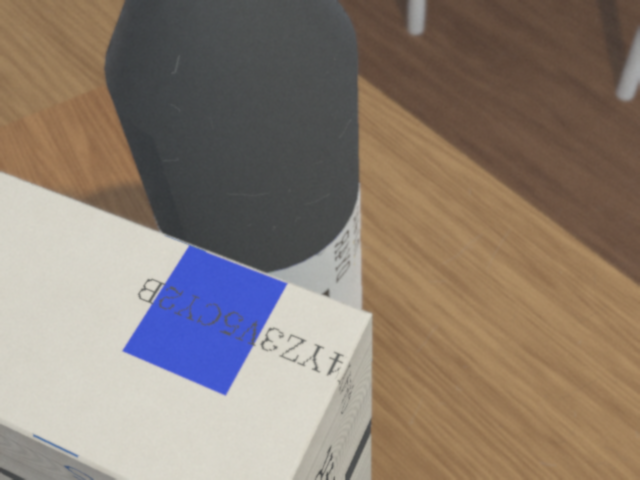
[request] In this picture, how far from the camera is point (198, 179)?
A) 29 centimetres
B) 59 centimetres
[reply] A)
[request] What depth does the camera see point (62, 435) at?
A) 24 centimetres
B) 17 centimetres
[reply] B)
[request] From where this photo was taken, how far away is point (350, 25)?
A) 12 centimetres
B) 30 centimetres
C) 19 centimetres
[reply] B)
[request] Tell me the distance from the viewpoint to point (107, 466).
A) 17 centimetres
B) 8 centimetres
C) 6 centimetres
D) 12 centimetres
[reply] A)
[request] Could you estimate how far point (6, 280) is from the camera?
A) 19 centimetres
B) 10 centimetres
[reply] A)
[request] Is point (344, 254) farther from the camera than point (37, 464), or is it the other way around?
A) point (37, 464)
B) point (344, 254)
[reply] B)
